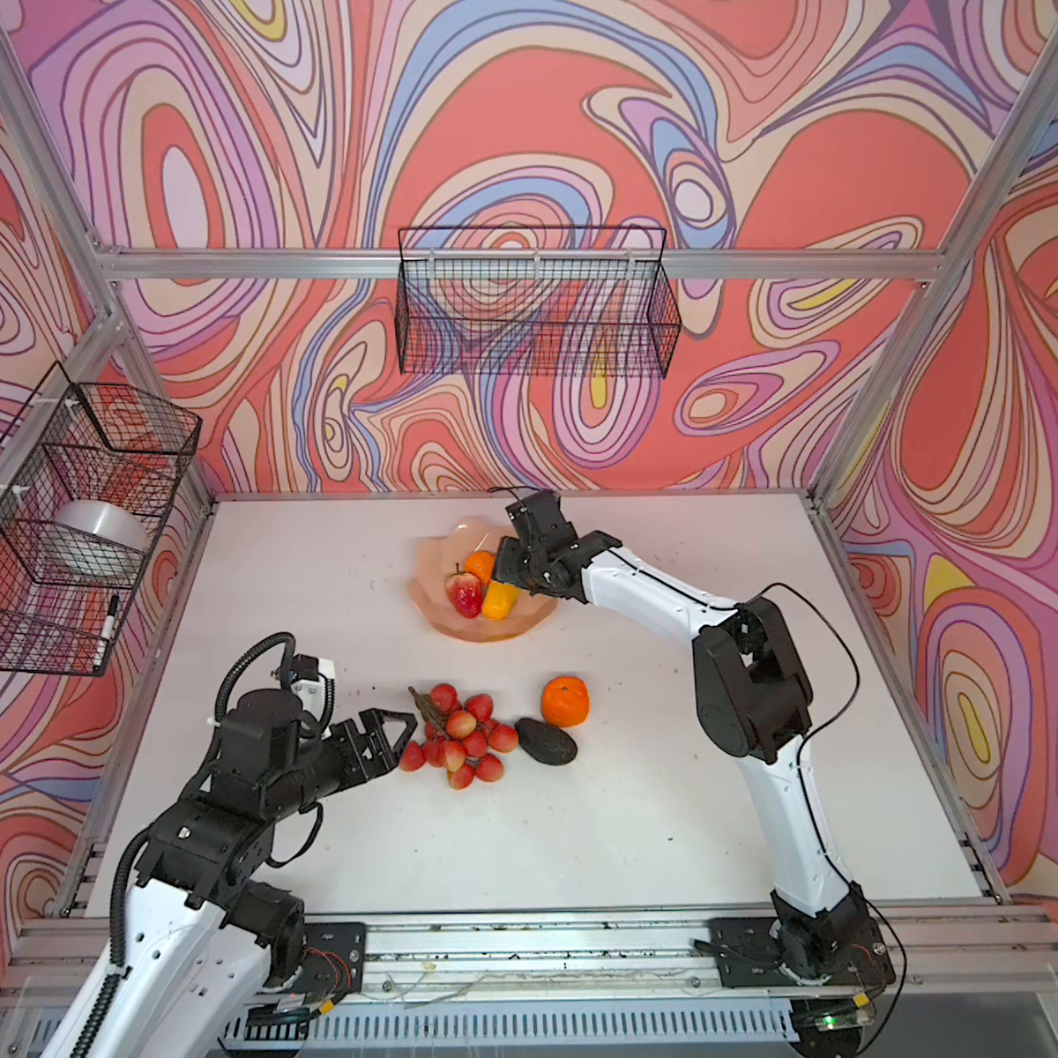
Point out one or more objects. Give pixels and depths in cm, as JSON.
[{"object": "dark fake avocado", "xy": [553, 746], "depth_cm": 86.9}, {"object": "large orange fake fruit", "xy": [564, 702], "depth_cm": 89.7}, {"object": "silver tape roll", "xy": [93, 535], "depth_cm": 71.1}, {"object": "aluminium front rail", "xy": [1031, 951], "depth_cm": 76.6}]
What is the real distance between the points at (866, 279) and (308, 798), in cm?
105.0
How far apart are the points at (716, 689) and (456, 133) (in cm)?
74.4
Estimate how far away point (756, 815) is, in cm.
66.4
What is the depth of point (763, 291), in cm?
99.1
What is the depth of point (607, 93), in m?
0.800
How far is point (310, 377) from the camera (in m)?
1.090
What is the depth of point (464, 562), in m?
1.086
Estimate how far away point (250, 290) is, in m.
0.971
